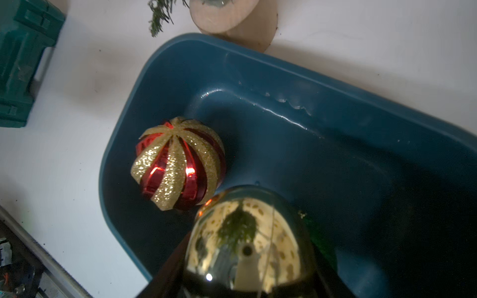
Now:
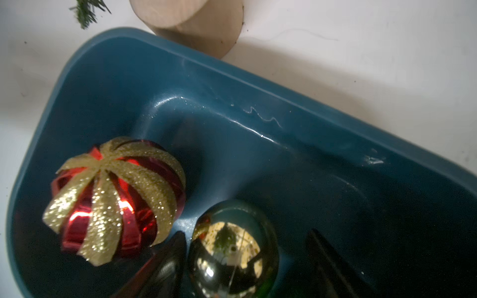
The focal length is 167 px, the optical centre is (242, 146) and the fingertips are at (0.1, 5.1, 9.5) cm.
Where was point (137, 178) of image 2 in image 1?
[197, 144]
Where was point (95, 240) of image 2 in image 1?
[167, 188]
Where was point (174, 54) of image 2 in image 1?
[226, 52]
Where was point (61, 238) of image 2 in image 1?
[142, 186]
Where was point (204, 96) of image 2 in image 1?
[241, 89]
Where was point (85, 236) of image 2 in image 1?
[160, 184]
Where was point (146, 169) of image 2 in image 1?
[202, 139]
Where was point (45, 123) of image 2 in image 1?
[128, 106]
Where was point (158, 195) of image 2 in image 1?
[210, 159]
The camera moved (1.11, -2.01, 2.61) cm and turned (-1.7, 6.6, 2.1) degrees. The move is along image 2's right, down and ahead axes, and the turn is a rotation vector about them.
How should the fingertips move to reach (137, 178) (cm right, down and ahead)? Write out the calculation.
Same point in image 1: (197, 144)
Lens distortion: small
With the camera's turn undone = (197, 144) rotated by (1.7, -6.6, -2.1) degrees = (175, 141)
Parallax in x = 175 - 137 = 38 px
Pixels from centre = 175 - 242 = -67 px
Depth = (focal length * move right - pixels from centre * move ahead) / parallax = (167 * 1.11 - (-67) * 2.61) / 38 = (185.37 - (-174.87)) / 38 = 360.24 / 38 = 9.5 cm
Right of the camera = (x - centre x) * depth / focal length = (137 - 242) * 9.5 / 167 = -6.0 cm
Down from the camera = (y - centre y) * depth / focal length = (178 - 146) * 9.5 / 167 = 1.8 cm
From the fingertips = (right, down, depth) - fingertips = (-6.0, 1.8, 9.5) - (0.1, 5.1, 9.5) = (-6.1, -3.3, 0.0) cm
Between the fingers? no
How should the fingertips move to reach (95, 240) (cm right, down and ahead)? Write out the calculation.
Same point in image 1: (167, 188)
Lens distortion: small
With the camera's turn undone = (167, 188) rotated by (1.7, -6.6, -2.1) degrees = (145, 188)
Parallax in y = 188 - 240 = -52 px
Pixels from centre = 188 - 146 = 42 px
Depth = (focal length * move down - pixels from centre * move ahead) / parallax = (167 * (-2.01) - 42 * 2.61) / (-52) = (-335.67 - 109.62) / (-52) = -445.29 / (-52) = 8.6 cm
Right of the camera: about -7.6 cm
Down from the camera: about 4.5 cm
From the fingertips = (right, down, depth) - fingertips = (-7.6, 4.5, 8.6) - (0.1, 5.1, 9.5) = (-7.7, -0.6, -0.9) cm
Between the fingers? no
